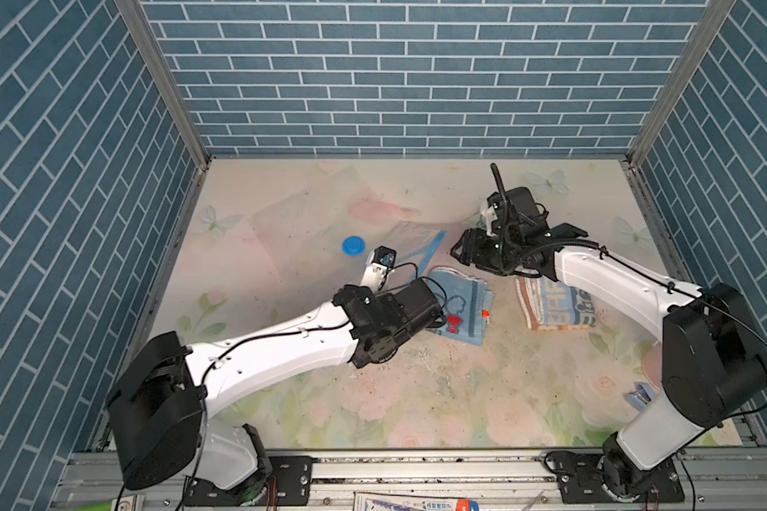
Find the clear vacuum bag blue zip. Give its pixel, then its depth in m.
(319, 243), 1.067 m
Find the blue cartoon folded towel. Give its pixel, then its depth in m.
(466, 301), 0.946 m
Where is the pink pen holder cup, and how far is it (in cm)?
(643, 394), 83.0 cm
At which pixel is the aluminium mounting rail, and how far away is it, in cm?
(81, 479), 76.2 cm
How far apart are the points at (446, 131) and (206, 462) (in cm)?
90.1
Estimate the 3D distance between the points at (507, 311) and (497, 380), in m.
0.148
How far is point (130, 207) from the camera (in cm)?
95.9
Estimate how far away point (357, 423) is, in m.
0.816
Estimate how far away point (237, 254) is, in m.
1.047
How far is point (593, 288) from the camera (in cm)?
59.4
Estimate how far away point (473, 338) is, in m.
0.898
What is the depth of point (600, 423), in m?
0.819
